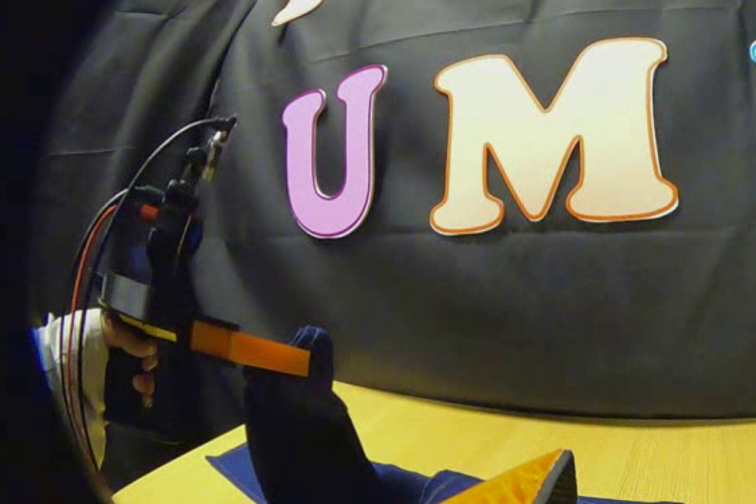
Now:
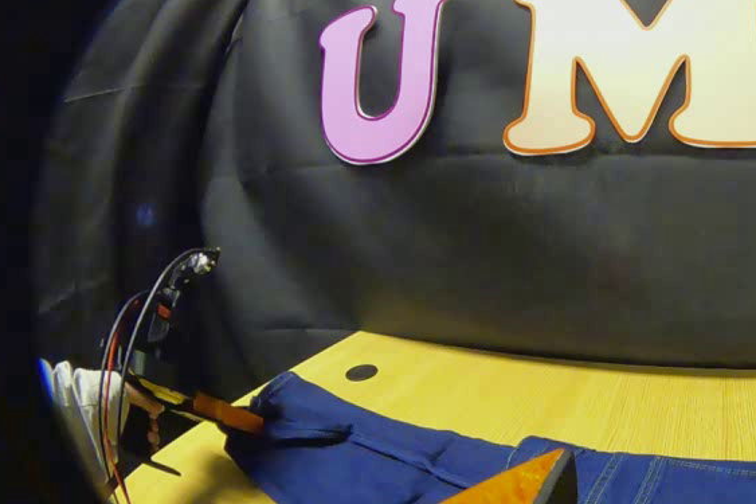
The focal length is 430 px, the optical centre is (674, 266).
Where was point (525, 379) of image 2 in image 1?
[465, 427]
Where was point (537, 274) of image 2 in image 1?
[469, 336]
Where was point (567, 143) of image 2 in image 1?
[481, 223]
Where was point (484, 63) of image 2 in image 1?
[415, 147]
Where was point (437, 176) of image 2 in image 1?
[381, 252]
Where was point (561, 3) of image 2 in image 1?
[473, 90]
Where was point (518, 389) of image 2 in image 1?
[457, 434]
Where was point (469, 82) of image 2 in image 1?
[403, 165]
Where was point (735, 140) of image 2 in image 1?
[625, 214]
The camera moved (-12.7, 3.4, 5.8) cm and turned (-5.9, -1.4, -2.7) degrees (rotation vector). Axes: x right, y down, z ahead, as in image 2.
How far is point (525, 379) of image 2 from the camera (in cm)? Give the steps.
In image 1: (465, 427)
Lens distortion: too large to triangulate
Depth by eye ≈ 59.1 cm
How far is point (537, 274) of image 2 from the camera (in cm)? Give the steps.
In image 1: (469, 336)
Lens distortion: too large to triangulate
Depth by eye ≈ 59.6 cm
